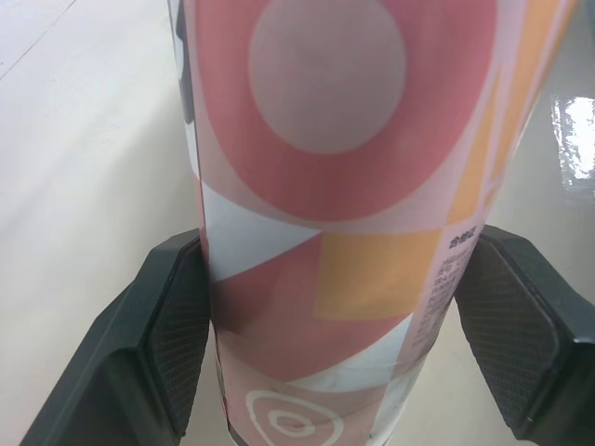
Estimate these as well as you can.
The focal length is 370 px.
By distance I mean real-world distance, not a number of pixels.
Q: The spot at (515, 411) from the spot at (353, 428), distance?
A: It's about 1.3 in.
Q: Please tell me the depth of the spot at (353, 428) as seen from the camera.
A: Close to 3.2 in.
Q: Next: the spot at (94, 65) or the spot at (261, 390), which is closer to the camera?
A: That would be the spot at (261, 390).
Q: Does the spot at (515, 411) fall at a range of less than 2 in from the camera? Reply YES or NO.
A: NO
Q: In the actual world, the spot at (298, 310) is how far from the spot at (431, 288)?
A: approx 0.9 in
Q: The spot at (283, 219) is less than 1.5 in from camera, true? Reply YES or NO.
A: NO
